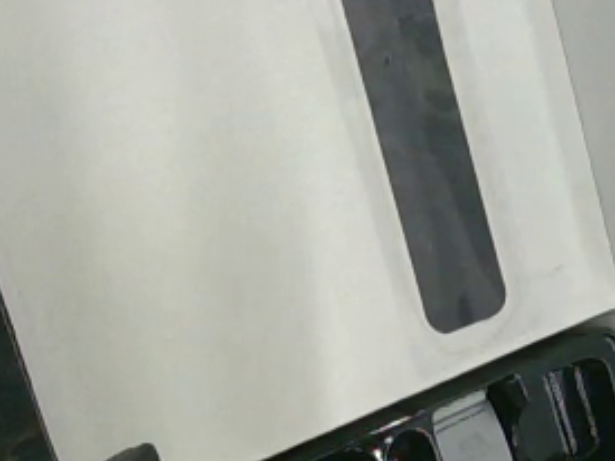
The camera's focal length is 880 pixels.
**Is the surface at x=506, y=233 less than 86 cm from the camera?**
Yes

